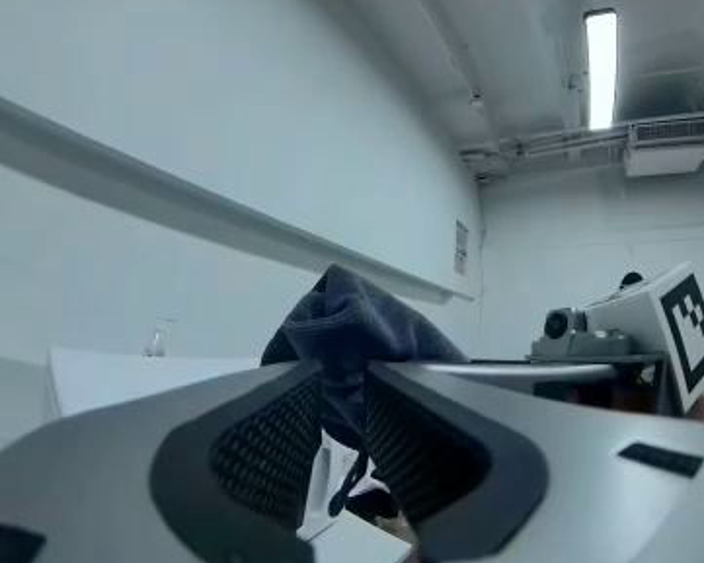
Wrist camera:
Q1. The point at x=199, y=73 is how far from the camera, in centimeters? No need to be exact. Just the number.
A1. 86

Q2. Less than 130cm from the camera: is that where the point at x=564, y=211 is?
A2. No

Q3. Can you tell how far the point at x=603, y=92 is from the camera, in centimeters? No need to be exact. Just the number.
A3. 153

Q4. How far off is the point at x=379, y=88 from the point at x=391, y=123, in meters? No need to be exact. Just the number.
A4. 0.27

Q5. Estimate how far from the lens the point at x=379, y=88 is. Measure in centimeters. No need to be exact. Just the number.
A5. 180

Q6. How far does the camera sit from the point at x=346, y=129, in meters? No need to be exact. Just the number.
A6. 1.55

